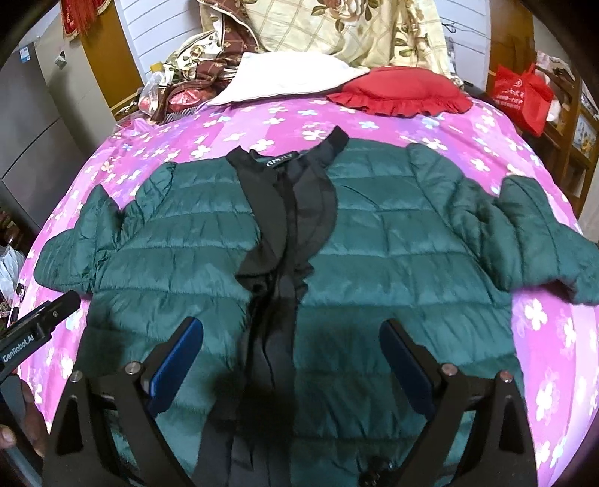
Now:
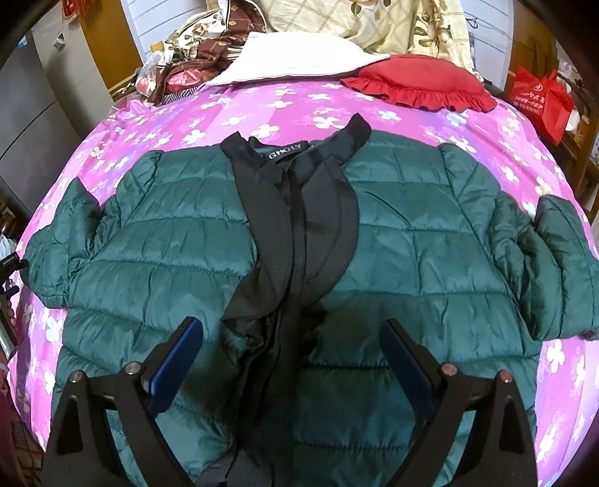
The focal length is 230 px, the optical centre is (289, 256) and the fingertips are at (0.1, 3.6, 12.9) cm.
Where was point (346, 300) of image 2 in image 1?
[328, 260]
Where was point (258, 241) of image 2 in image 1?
[261, 224]
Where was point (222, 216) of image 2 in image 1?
[232, 209]
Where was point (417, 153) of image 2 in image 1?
[386, 153]
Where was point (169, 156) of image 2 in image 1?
[182, 167]
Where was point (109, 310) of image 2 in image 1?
[137, 286]
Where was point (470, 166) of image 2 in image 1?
[432, 159]
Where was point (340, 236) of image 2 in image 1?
[323, 217]
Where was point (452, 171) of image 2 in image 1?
[416, 164]
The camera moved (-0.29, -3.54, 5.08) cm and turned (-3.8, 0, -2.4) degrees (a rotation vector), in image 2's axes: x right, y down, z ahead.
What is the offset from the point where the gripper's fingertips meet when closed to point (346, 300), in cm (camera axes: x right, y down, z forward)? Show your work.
In image 1: (328, 260)
Lens distortion: small
Corrected for the turn = (328, 260) rotated by (3.8, 0, 2.4) degrees = (328, 246)
Disparity in y = 246 - 300 = -54 px
Pixels from centre = 246 - 256 = -10 px
Depth = (focal length × move down - pixels from centre × move ahead) / disparity = (230 × (-3.54) - (-10) × 5.08) / (-54) = (-814.2 - (-50.8)) / (-54) = -763.4 / (-54) = 14.1 cm
Right of the camera ≈ 3.7 cm
Down from the camera ≈ 2.9 cm
Offset = (right, down, depth) - fingertips = (3.7, 2.9, 14.1) - (0.1, 3.6, 12.9) = (3.6, -0.7, 1.2) cm
Between the fingers? maybe
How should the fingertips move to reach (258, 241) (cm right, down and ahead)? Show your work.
In image 1: (261, 224)
Lens distortion: small
Corrected for the turn = (261, 224) rotated by (3.8, 0, 2.4) degrees = (262, 207)
Disparity in y = 207 - 241 = -34 px
Pixels from centre = 207 - 256 = -49 px
Depth = (focal length × move down - pixels from centre × move ahead) / disparity = (230 × (-3.54) - (-49) × 5.08) / (-34) = (-814.2 - (-248.92)) / (-34) = -565.28 / (-34) = 16.6 cm
Right of the camera = (x - centre x) × depth / focal length = (258 - 289) × 16.6 / 230 = -2.2 cm
Down from the camera = (y - centre y) × depth / focal length = (241 - 256) × 16.6 / 230 = -1.1 cm
Offset = (right, down, depth) - fingertips = (-2.2, -1.1, 16.6) - (0.1, 3.6, 12.9) = (-2.3, -4.7, 3.7) cm
Between the fingers? no
